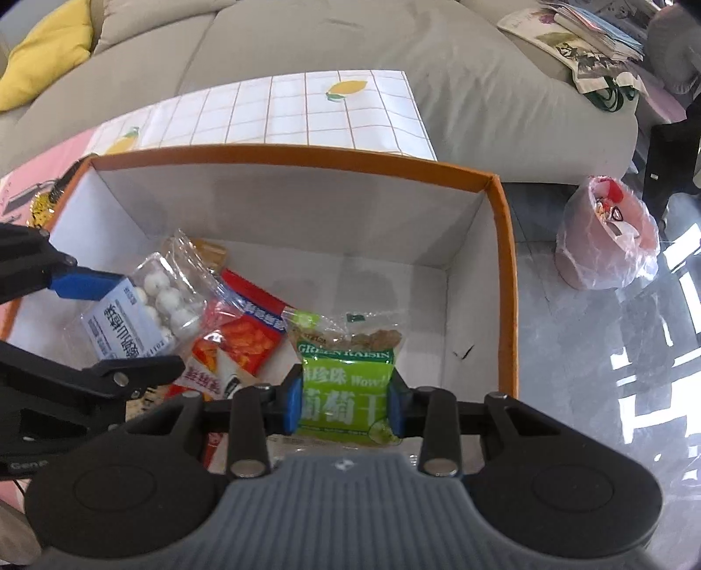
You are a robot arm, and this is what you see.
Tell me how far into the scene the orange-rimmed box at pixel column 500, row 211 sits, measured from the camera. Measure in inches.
About 6.2 in.
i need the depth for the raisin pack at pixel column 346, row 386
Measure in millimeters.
Around 123 mm.
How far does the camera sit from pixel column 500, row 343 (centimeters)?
I'd estimate 13.8 cm.
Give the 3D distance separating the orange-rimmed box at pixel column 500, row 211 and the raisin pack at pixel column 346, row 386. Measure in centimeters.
11.9 cm
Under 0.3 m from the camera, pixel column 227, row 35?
no
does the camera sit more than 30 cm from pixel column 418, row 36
yes
